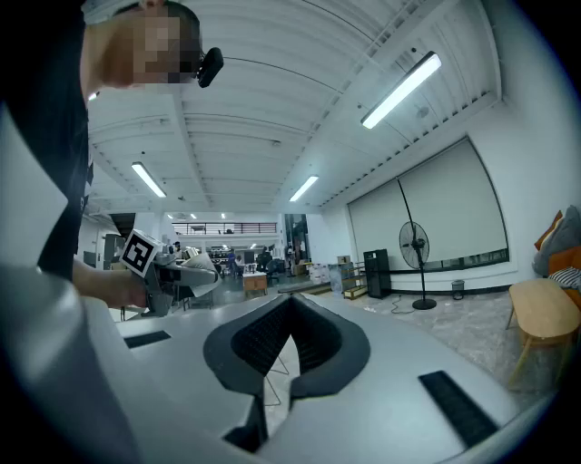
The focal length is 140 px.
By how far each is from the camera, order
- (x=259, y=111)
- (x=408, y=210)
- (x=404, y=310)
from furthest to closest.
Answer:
(x=408, y=210) → (x=404, y=310) → (x=259, y=111)

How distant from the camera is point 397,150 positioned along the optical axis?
2.250 metres

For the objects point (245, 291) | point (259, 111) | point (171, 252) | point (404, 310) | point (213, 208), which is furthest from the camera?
point (213, 208)

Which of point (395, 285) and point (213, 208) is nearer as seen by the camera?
point (395, 285)

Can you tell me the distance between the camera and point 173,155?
1.778 metres

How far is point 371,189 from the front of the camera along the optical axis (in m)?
3.289

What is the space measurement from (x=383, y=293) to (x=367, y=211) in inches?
86.08

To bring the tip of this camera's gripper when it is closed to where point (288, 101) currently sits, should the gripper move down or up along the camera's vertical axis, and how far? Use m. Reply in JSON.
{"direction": "up", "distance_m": 1.606}

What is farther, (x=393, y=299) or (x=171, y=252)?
(x=393, y=299)

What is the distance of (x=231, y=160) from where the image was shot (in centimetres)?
229.7

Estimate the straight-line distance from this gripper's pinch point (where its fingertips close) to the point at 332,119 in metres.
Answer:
2.156

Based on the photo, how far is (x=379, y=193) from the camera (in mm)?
3183

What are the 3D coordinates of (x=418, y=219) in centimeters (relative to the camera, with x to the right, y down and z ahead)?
(269.4, -16.5, 227.2)

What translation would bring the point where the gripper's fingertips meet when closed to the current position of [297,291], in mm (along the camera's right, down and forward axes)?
(192, 1863, 3778)

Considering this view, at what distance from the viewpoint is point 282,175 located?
3002 millimetres

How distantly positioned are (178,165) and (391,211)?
4738mm

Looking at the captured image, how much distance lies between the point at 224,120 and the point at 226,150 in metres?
0.605

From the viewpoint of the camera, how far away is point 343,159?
8.382 feet

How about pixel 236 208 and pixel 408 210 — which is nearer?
pixel 408 210

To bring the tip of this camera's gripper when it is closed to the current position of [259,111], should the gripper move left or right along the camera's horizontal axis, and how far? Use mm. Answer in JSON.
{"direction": "left", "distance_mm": 402}

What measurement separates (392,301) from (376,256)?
3.308ft

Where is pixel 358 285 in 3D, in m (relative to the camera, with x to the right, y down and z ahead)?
(1.891, 1.652, 3.479)

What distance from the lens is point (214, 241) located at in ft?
16.952

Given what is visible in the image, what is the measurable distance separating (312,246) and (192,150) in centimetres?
483.4

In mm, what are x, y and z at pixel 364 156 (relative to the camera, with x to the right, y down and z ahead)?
(1527, -1488, 2472)

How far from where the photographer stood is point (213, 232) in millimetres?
5033

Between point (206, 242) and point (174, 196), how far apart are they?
99.45 inches
